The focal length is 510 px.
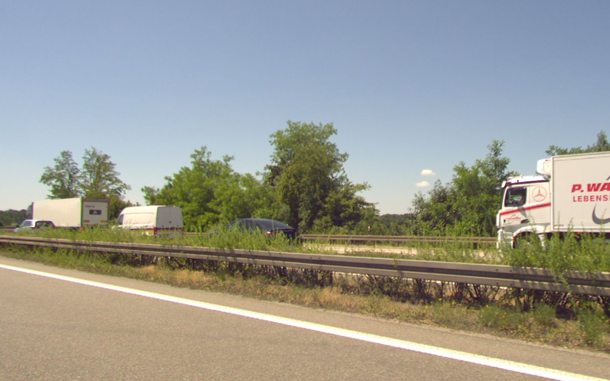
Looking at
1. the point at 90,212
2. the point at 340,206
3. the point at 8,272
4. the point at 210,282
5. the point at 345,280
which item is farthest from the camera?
the point at 90,212

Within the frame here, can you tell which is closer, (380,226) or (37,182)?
(380,226)

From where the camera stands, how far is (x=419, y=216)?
34760 mm

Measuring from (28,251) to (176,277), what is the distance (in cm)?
1213

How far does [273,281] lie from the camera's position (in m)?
10.9

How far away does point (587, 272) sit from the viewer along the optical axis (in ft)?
20.9

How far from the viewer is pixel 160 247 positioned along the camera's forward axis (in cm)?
1459

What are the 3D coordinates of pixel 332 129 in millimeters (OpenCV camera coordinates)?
(2857, -5969, 51808)

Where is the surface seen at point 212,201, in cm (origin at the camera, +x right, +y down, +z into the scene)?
(-943, 115, 5503)

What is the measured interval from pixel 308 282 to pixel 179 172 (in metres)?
55.1

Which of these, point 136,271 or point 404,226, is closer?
point 136,271

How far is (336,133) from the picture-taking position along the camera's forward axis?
53480mm

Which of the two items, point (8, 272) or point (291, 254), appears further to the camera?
point (8, 272)

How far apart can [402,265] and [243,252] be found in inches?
173

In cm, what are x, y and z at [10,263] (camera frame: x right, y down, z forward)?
(-1024, 251, 1923)

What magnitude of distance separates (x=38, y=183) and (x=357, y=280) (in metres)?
85.4

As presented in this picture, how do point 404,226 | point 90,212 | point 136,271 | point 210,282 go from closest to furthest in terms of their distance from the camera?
point 210,282
point 136,271
point 404,226
point 90,212

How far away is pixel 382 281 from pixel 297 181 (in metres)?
35.4

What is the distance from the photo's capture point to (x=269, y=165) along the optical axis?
2094 inches

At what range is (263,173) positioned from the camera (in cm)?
5599

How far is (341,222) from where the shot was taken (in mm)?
43453

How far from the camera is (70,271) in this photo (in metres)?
15.8

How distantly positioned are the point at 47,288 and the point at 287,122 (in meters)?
42.8
